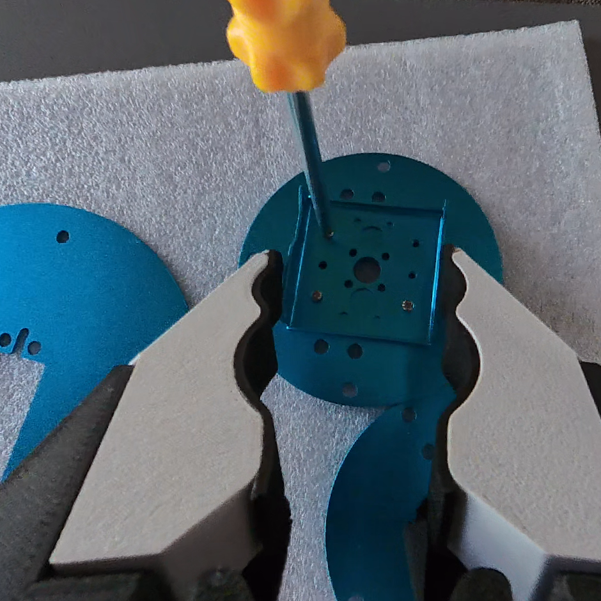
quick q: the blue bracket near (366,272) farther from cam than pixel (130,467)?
Yes.

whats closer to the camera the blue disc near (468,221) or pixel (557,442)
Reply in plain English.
Between pixel (557,442) and the blue disc near (468,221), the nearer to the camera turns out to be pixel (557,442).

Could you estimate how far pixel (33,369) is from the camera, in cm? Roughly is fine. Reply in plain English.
The depth of pixel (33,369) is 17cm.

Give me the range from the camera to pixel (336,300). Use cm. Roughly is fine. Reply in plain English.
Pixel (336,300) sits 15cm from the camera.

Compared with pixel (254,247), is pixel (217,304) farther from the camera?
No.

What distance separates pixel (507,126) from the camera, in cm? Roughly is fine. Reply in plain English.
The z-distance from the camera to pixel (507,126) is 16cm.

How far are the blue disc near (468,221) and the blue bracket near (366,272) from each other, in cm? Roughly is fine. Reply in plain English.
Going straight from the blue disc near (468,221) to the blue bracket near (366,272) covers 4cm.

